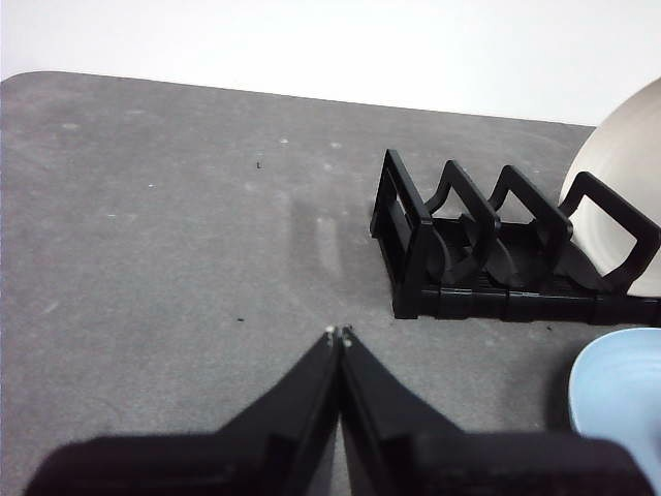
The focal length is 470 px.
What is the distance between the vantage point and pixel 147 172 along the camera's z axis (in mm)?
447

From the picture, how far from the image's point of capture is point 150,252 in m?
0.342

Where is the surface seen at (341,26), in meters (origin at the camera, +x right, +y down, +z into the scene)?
(0.005, -0.325, 0.689)

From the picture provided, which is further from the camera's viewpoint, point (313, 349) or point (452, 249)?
point (452, 249)

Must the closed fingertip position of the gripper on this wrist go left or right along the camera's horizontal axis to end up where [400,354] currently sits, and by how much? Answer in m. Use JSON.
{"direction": "right", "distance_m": 0.039}

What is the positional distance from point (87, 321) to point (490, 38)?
68.8cm

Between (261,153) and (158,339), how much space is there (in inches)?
11.65

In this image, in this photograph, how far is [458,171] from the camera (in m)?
0.364

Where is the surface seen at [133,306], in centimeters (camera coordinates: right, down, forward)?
(-12.8, 3.6, 29.5)

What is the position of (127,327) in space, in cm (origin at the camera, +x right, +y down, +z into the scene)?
(-12.5, 4.7, 28.0)

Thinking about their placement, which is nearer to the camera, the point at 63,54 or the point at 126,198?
the point at 126,198

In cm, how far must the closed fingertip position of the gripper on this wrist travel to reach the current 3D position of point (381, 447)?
6.2

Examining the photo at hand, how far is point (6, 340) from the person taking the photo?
0.260 meters

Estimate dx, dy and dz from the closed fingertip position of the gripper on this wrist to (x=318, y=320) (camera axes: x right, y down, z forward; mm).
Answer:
(-13, 20, 174)

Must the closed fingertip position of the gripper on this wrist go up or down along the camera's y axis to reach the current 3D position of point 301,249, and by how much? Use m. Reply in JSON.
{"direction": "up", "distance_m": 0.026}

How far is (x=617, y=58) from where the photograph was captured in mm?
759

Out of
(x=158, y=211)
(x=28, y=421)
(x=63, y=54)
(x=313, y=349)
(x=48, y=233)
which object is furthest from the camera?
(x=63, y=54)

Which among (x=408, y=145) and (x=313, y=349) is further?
(x=408, y=145)

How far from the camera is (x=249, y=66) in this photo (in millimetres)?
706

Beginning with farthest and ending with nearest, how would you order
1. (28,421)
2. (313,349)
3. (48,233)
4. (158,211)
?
(158,211) > (48,233) > (28,421) > (313,349)

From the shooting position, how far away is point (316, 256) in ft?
1.209

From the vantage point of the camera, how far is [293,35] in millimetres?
689

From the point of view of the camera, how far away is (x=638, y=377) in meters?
0.294

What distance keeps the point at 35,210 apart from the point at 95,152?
0.119 meters

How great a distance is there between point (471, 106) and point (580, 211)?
43.6cm

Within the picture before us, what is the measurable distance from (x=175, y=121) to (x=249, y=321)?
36.3 cm

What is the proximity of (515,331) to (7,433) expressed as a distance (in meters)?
0.299
